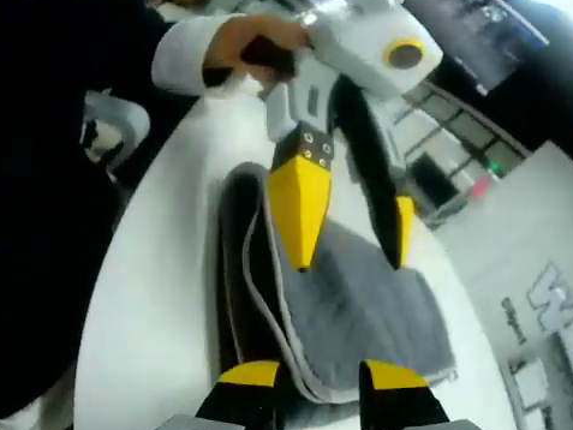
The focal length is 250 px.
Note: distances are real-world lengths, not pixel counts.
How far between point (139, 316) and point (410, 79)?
0.706ft

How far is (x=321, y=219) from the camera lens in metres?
0.116

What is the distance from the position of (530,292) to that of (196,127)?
2895 millimetres

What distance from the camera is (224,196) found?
7.49 inches

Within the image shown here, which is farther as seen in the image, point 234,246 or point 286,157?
point 234,246

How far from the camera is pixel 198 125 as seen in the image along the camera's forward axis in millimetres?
244

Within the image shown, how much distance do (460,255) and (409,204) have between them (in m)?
2.802

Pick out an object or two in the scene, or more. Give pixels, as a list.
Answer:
- towel [360,306]

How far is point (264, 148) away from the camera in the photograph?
0.312 meters

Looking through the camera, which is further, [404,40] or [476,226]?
[476,226]

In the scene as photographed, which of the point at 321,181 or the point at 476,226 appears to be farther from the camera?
the point at 476,226

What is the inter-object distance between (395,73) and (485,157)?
4.039m

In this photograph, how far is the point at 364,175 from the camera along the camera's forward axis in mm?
167

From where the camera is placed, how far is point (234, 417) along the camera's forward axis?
0.055m

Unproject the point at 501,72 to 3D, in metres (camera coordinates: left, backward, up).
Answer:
(-0.559, -0.421, 0.423)

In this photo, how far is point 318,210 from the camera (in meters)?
0.116

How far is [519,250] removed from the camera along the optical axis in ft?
5.773

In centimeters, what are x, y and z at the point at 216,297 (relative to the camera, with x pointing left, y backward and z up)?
(4.0, -13.5, -4.5)
